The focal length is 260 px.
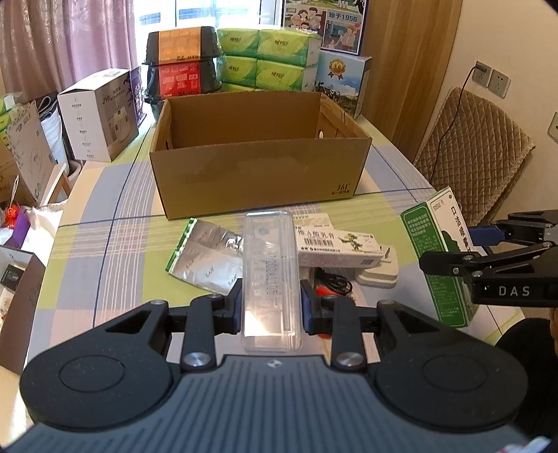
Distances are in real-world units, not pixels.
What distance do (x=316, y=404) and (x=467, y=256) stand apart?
16.1cm

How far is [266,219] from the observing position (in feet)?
0.492

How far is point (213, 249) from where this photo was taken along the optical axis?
30.9 cm

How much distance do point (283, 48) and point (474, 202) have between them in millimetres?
820

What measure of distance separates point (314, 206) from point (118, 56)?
4.665ft

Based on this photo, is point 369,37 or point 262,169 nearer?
point 262,169

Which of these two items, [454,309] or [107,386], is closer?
[107,386]

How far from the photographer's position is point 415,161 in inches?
40.15

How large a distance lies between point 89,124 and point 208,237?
0.402 metres

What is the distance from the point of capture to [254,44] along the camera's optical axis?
537mm

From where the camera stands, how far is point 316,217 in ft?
1.308

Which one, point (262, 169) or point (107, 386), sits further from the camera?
point (262, 169)

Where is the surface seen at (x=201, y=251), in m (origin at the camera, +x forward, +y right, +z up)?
(0.315, -0.091, -0.037)

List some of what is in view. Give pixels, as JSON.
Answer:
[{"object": "clear plastic case", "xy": [271, 279]}]

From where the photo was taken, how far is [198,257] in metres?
0.313

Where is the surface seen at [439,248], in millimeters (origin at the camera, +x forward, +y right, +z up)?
(173, 129, -21)

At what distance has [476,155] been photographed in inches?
28.15

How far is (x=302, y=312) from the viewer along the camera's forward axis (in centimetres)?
11.9
